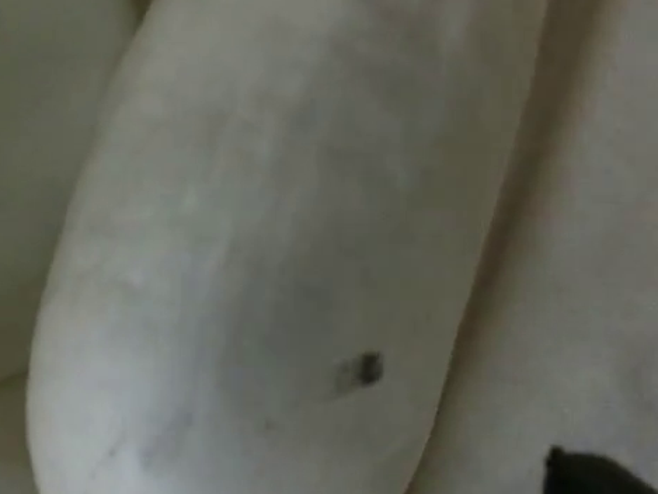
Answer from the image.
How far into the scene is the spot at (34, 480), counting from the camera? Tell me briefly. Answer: I'd estimate 7.1 inches.
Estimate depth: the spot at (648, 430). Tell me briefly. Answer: The depth is 7.4 inches.
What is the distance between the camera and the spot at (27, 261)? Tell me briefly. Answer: 7.7 inches or so.
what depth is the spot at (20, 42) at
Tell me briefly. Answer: About 7.3 inches from the camera.
